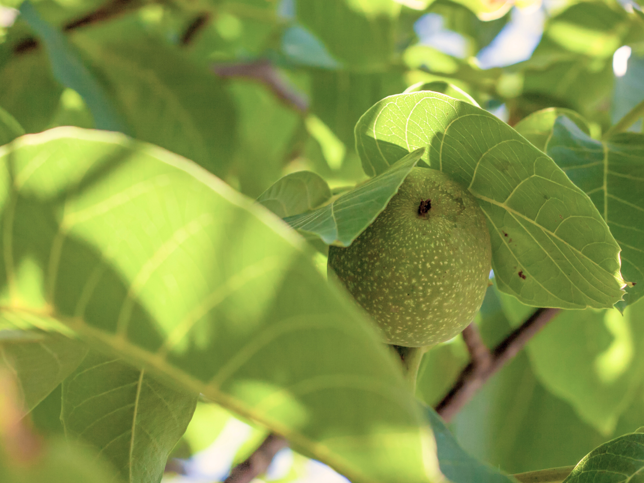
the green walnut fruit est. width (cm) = 4.1
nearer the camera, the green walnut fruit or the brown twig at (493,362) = green walnut fruit
